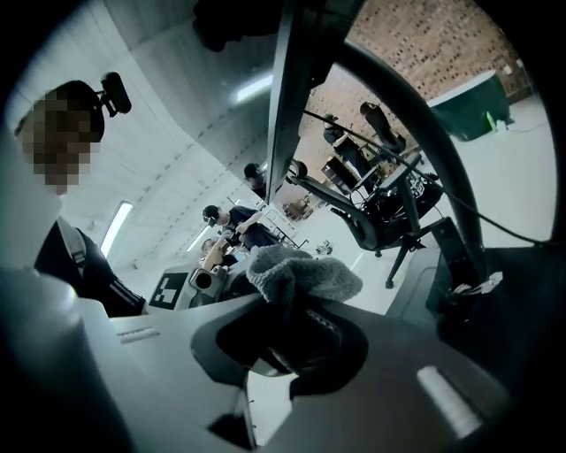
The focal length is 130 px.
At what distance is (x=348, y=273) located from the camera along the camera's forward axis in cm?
9.7

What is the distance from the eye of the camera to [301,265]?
9.2 cm

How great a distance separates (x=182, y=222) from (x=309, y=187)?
13.495ft

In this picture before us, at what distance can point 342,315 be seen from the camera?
6.1 centimetres

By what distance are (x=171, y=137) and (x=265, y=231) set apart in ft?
6.850

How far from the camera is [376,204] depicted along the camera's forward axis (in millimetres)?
744

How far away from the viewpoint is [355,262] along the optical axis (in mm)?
1383

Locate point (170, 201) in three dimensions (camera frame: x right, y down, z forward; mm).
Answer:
(-2530, -607, 2438)

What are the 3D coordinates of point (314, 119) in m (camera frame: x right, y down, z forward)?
(0.743, -2.628, 2.680)

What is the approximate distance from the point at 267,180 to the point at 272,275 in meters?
0.264

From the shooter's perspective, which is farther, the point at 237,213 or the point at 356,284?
the point at 237,213

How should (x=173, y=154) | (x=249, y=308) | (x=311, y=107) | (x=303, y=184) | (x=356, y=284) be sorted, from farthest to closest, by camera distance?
(x=311, y=107) > (x=173, y=154) > (x=303, y=184) > (x=356, y=284) > (x=249, y=308)

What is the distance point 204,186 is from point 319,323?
3.848m

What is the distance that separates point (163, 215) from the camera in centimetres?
252.1

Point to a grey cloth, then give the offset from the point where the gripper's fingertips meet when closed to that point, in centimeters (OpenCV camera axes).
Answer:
[306, 272], offset (2.3, -2.1, -1.4)

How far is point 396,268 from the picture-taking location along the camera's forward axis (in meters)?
0.812

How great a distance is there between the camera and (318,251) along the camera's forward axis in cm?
221.5
